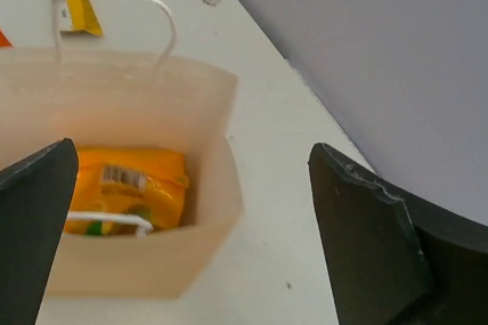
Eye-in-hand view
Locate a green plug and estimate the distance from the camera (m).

I can't answer that: there isn't a green plug in the photo.

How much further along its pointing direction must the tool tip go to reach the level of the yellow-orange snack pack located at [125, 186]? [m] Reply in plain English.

To be level with the yellow-orange snack pack located at [125, 186], the gripper must still advance 0.120 meters.

